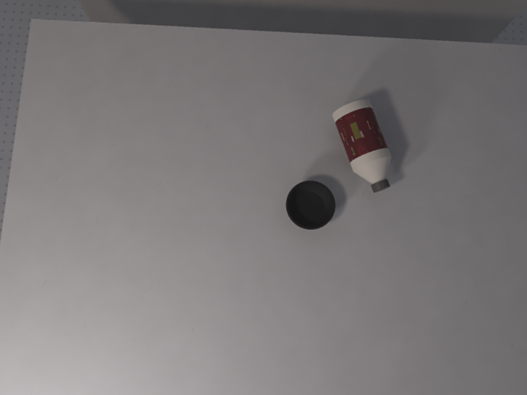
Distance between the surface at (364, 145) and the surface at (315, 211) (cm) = 14
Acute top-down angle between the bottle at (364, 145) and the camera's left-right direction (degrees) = 71
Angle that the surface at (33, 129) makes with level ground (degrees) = 0
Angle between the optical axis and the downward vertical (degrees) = 11
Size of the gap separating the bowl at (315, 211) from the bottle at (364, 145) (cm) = 5
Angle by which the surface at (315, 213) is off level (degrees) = 0
